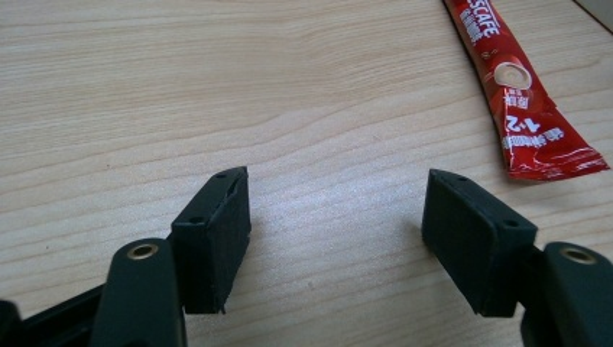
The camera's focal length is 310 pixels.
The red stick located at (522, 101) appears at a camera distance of 12.4 centimeters.
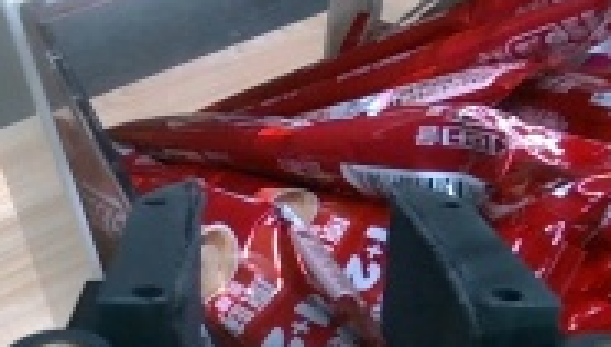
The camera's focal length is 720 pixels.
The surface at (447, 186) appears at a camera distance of 13.0 centimeters.
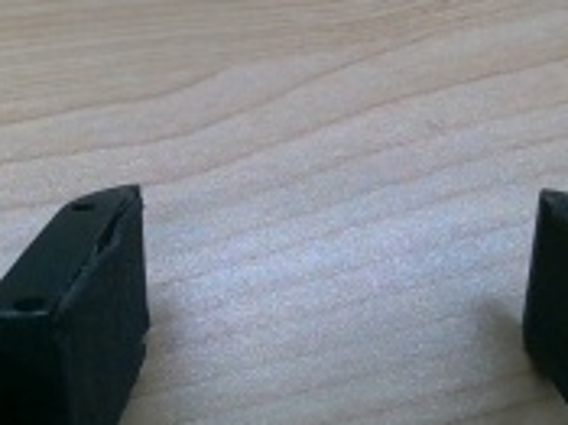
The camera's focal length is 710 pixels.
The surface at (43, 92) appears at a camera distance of 13.2 centimeters.
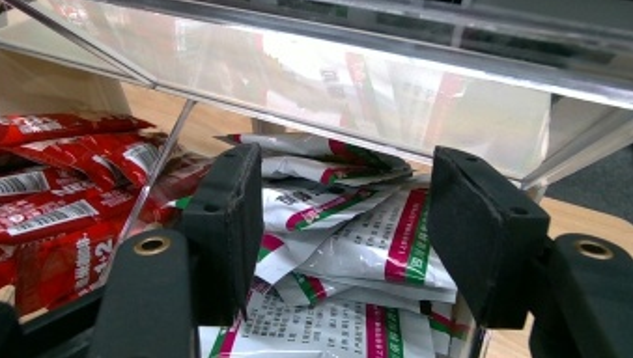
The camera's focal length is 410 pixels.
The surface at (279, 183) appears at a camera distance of 16.9 centimeters.
